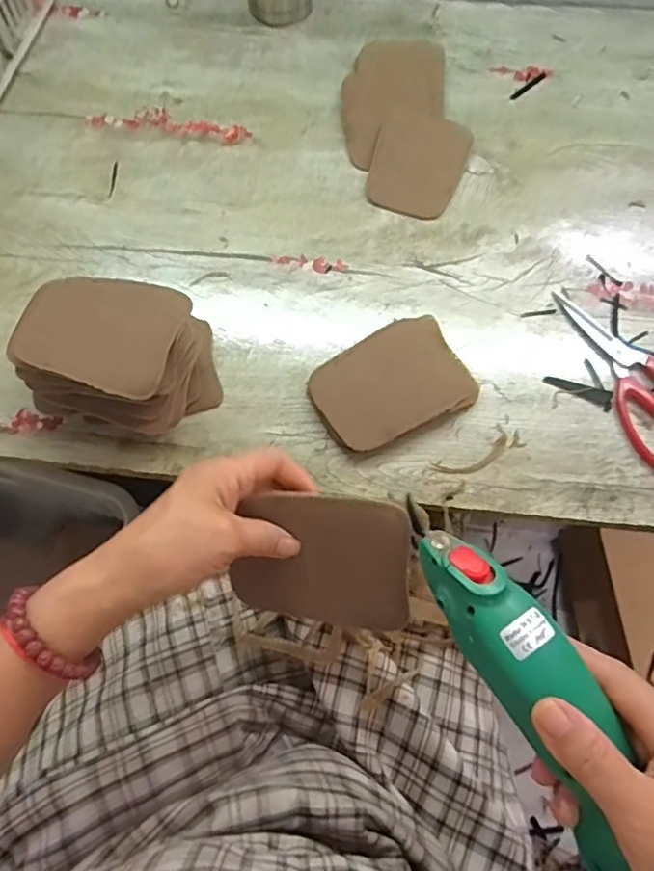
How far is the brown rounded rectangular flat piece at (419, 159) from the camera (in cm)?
57.1
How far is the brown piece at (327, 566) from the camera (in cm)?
35.1
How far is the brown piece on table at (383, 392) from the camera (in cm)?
47.7
